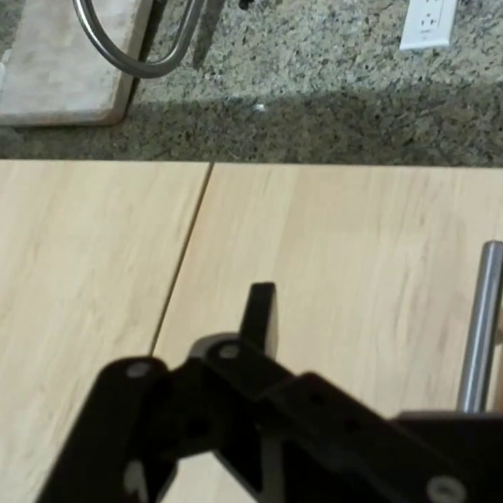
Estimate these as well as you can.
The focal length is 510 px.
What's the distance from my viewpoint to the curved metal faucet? Around 27.8 inches.
